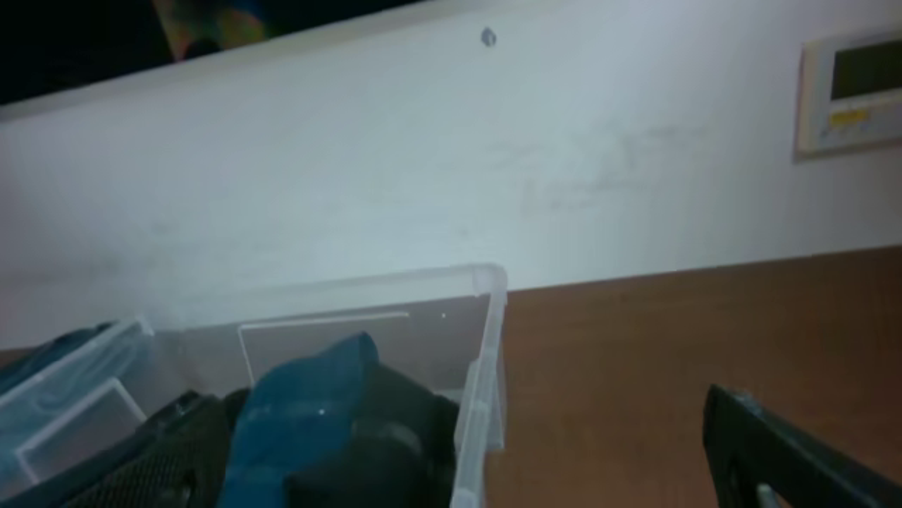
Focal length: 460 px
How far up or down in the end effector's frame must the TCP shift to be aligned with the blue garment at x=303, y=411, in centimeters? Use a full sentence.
The TCP, moving up or down in the gripper frame to center on the blue garment at x=303, y=411, needs to go 19.4 centimeters down.

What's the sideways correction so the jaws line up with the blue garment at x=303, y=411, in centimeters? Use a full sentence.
The side-to-side move that centers the gripper on the blue garment at x=303, y=411 is 11.5 centimeters to the left.

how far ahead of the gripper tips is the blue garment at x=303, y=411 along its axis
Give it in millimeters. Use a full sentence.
Moving straight along its axis, the tool tip reaches the level of the blue garment at x=303, y=411 after 205 millimeters.

